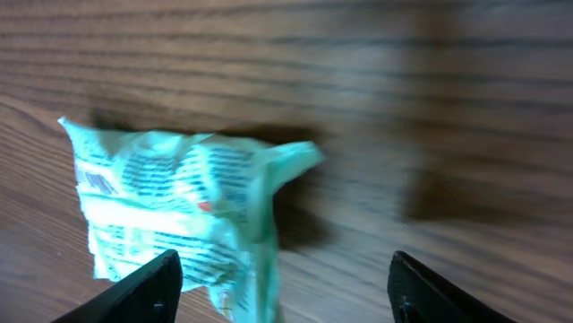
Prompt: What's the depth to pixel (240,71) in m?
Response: 0.109 metres.

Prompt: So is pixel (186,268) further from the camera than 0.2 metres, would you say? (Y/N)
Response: N.

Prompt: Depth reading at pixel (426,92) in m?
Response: 0.090 metres.

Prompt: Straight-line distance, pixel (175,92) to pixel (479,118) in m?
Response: 0.113 metres.

